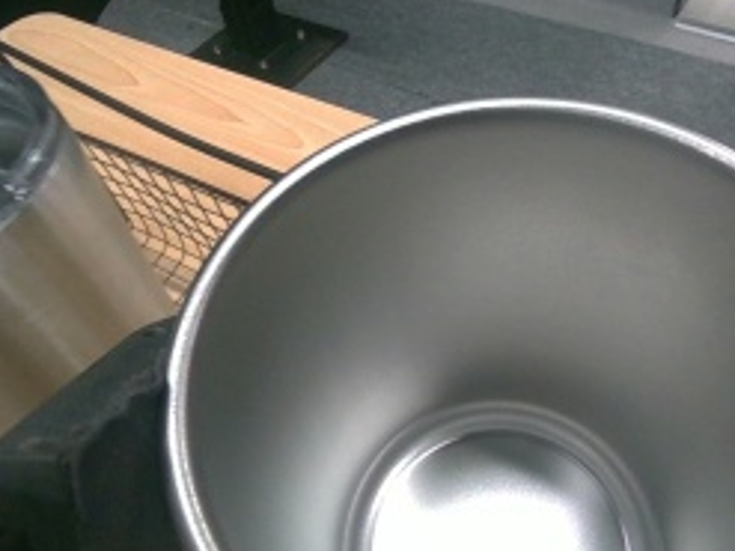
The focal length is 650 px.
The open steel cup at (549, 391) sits 10.9 cm from the camera.
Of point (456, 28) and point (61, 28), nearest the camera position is point (61, 28).
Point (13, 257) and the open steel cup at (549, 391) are 12.0 cm apart.
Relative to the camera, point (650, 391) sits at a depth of 9.4 cm.
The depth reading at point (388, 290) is 9.6 cm.
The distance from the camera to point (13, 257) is 15.4 cm.
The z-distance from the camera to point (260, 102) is 44.4 cm.
